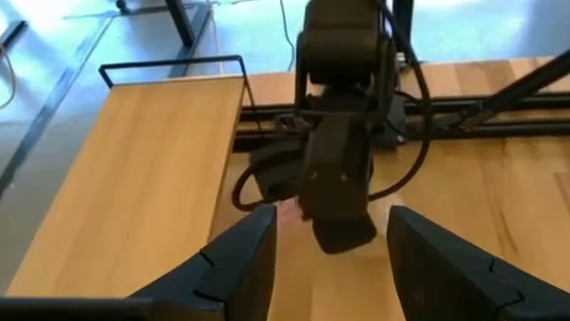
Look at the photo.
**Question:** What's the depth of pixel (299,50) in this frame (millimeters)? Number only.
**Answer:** 339

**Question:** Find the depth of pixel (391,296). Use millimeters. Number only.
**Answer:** 478

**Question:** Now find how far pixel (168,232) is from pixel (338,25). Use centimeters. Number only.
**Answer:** 26.2

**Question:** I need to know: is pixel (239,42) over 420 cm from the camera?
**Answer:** no

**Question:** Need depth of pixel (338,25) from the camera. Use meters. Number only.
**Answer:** 0.327

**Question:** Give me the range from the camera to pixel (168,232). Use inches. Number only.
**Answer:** 16.3

